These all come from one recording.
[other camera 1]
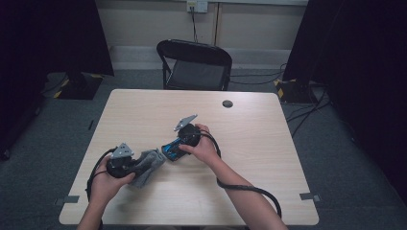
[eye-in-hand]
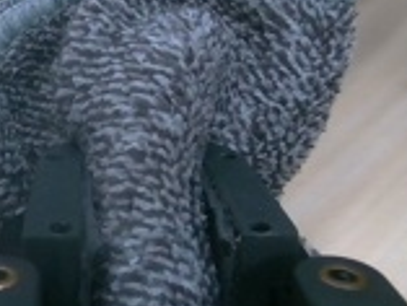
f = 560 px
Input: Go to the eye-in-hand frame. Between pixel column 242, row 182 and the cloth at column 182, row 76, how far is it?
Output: 1.8 centimetres
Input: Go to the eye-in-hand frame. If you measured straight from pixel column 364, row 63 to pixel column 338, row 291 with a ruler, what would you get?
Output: 19.1 centimetres
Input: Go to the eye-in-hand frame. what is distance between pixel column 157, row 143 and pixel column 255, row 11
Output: 3.9 centimetres
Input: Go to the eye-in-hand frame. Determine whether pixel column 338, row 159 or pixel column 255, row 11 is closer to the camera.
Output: pixel column 255, row 11
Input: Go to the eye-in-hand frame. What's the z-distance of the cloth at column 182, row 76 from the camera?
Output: 8.6 centimetres
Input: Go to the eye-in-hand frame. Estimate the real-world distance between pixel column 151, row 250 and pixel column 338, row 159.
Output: 15.2 centimetres
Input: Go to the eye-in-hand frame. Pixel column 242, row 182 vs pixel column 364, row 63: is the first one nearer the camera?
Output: yes
